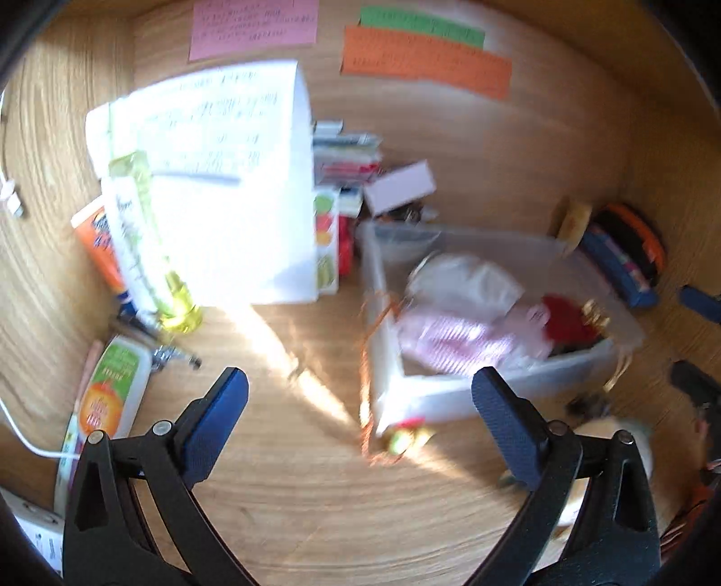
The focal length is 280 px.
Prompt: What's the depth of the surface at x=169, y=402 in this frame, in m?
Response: 0.176 m, roughly.

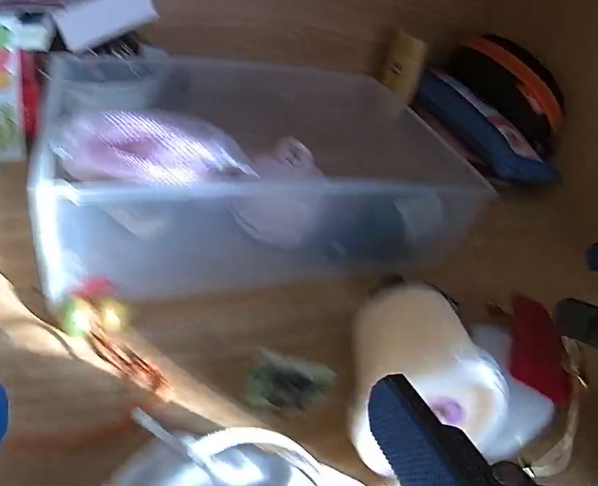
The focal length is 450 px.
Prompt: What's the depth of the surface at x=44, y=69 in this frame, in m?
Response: 0.267 m, roughly.

